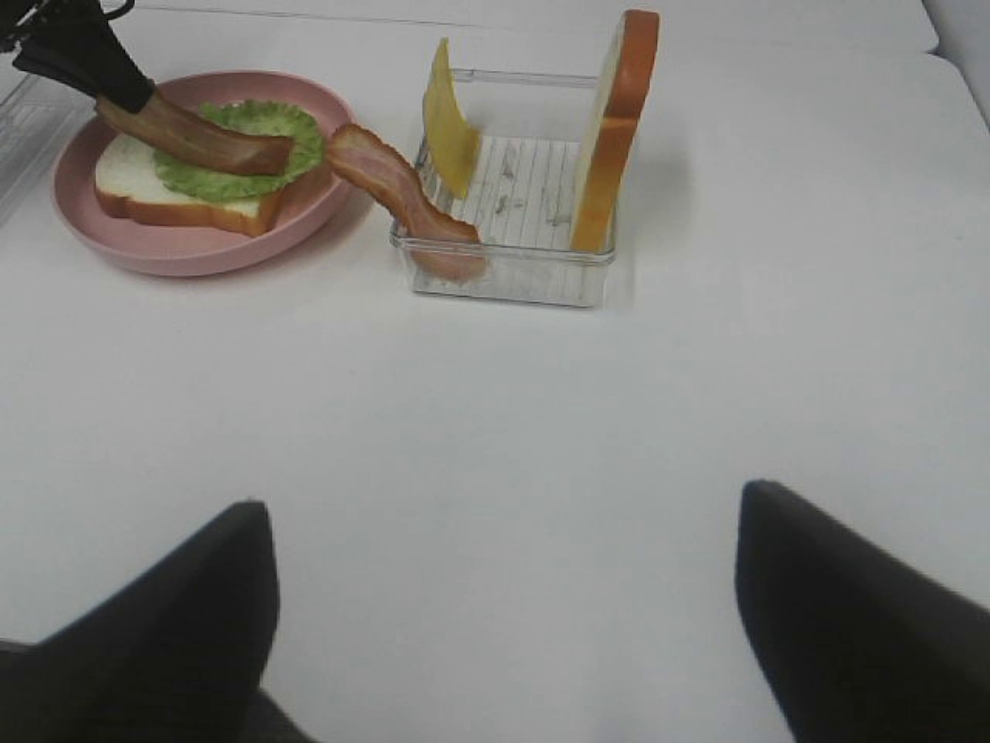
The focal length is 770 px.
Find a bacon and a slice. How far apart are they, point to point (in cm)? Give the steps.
Bacon: at (163, 124), depth ≈ 51.5 cm
Slice: at (627, 70), depth ≈ 42.7 cm
Difference across the image ≈ 29.2 cm
Depth difference = 51.5 - 42.7 = 8.8 cm
Distance = √(difference across the image² + depth difference²) = √(29.2² + 8.8²) = 30.5 cm
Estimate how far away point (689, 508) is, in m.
0.39
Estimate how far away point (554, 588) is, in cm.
36.3
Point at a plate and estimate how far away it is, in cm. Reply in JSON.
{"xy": [166, 251], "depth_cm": 50.8}
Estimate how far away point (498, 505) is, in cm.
39.1
